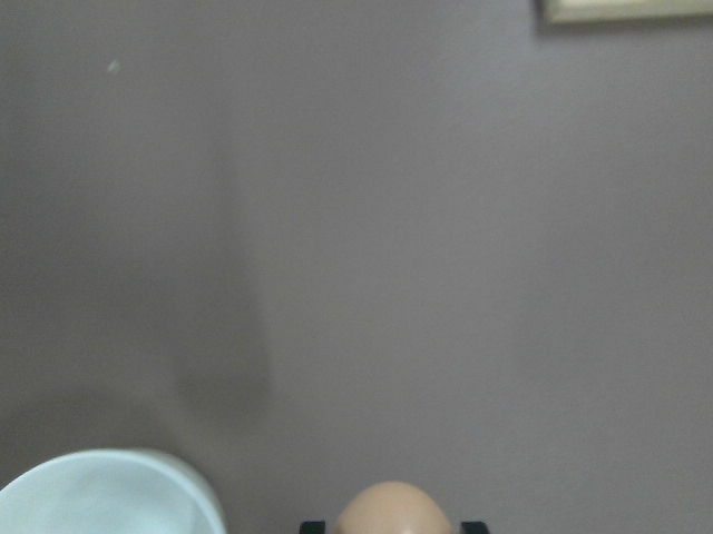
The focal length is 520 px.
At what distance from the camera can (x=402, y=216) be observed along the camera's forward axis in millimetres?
264

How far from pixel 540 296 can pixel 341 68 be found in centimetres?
15.5

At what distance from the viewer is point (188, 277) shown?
256 millimetres

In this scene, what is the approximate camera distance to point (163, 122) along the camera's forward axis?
256 mm

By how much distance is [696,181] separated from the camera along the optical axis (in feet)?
0.942

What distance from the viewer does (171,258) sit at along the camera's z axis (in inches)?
10.08

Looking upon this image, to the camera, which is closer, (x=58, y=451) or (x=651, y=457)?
(x=58, y=451)

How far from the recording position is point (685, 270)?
0.277 metres

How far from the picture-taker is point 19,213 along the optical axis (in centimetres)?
25.1

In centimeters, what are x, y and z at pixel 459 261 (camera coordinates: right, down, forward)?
(5.3, -0.4, 26.6)

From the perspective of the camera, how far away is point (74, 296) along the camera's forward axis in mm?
252

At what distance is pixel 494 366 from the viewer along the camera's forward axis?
0.874ft

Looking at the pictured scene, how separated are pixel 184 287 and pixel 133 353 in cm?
4.0

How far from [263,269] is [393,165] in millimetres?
85

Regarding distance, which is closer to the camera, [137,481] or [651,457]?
[137,481]

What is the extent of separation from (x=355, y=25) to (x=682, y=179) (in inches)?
7.76

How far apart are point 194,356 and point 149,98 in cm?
13.0

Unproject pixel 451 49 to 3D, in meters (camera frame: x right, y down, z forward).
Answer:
(0.049, -0.114, 0.267)

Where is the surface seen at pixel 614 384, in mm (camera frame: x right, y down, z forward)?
(135, 60, 271)
